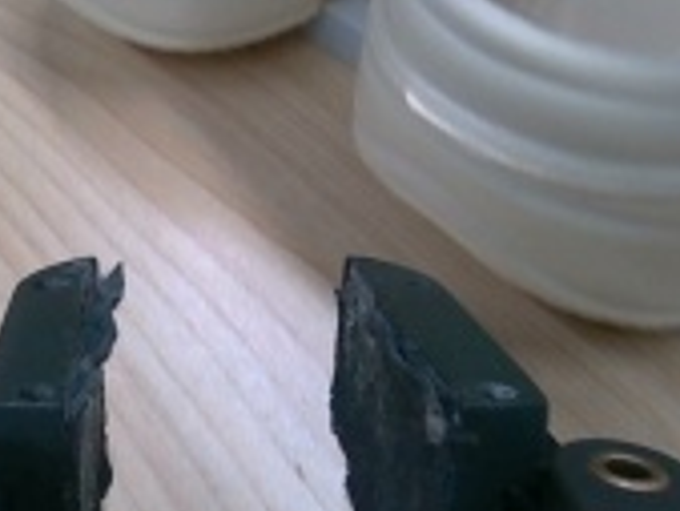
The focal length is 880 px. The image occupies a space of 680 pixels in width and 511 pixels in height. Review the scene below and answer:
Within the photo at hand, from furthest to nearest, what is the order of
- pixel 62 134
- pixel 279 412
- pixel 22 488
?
pixel 62 134 → pixel 279 412 → pixel 22 488

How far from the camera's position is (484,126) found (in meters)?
0.135

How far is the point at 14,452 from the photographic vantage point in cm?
7.0

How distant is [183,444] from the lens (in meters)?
0.163

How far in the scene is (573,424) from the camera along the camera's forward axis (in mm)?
168

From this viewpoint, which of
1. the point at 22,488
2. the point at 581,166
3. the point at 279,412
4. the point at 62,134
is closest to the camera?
the point at 22,488

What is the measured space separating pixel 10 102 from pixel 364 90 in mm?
102

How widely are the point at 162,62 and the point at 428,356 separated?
156 mm

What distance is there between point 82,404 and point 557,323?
0.122 m

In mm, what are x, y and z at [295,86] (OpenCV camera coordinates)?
(-11, -40, 214)

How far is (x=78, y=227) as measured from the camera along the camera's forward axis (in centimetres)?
19.1

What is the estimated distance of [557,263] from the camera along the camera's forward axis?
146 millimetres

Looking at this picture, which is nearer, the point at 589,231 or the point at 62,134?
the point at 589,231

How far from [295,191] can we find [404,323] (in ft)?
0.358

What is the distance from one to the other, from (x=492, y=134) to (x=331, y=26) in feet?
0.292

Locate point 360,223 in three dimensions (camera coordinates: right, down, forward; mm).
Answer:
(3, -7, 192)

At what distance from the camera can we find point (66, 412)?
0.071 metres

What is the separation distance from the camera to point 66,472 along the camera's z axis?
71 mm

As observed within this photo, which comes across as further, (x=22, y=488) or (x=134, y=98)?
(x=134, y=98)

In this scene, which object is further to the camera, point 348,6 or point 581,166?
point 348,6

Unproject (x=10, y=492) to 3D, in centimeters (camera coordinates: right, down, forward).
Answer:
(-2.8, 2.0, 7.0)

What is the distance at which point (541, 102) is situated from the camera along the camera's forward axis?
12.9cm

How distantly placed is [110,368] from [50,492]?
0.103 meters
